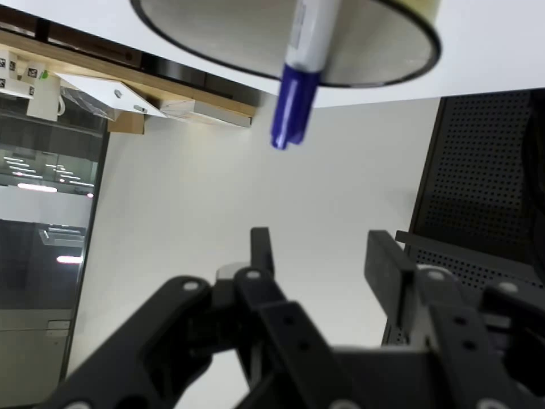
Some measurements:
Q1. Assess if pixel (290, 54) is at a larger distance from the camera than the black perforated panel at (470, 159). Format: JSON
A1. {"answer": false}

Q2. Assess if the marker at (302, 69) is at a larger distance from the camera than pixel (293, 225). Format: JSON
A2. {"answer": false}

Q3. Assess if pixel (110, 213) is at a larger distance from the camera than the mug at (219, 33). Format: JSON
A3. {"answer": true}

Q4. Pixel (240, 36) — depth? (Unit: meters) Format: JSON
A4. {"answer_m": 0.153}

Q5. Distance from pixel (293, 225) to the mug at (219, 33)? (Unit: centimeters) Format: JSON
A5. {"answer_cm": 96.1}

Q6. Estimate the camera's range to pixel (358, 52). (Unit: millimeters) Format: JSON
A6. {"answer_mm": 141}

